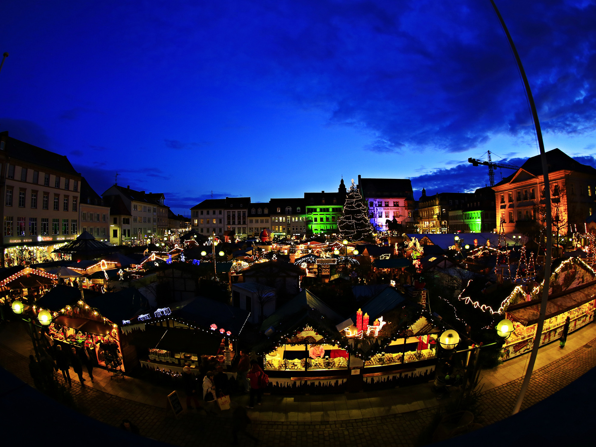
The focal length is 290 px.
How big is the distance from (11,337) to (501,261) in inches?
977

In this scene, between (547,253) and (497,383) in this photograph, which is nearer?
(547,253)

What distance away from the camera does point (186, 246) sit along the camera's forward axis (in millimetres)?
33583

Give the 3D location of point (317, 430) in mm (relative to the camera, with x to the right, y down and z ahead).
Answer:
(430, 4633, 6488)

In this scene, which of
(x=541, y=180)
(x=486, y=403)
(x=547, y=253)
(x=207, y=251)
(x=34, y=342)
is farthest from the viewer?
(x=541, y=180)

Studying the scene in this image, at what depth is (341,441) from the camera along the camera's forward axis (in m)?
6.12

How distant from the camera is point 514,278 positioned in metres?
14.5

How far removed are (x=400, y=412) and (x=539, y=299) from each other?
666 centimetres

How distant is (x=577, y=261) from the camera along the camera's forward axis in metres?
12.1

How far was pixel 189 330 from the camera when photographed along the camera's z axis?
330 inches

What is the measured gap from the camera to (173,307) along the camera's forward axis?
934 centimetres

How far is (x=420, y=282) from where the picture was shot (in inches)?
588

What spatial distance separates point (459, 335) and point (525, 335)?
437 cm

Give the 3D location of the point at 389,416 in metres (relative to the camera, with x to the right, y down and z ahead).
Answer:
(2.17, 4.60, 6.97)

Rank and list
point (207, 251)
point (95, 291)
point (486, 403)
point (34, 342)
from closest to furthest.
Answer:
point (486, 403) → point (34, 342) → point (95, 291) → point (207, 251)

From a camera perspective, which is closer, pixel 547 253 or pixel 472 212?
pixel 547 253

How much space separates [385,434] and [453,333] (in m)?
2.83

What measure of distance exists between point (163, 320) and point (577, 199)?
54194 millimetres

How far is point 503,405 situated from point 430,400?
5.39 ft

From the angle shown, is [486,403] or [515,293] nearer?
[486,403]

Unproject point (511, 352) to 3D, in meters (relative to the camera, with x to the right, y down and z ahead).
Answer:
(6.91, 4.19, 9.62)

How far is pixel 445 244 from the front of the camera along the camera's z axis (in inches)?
1193

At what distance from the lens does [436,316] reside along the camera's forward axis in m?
8.19
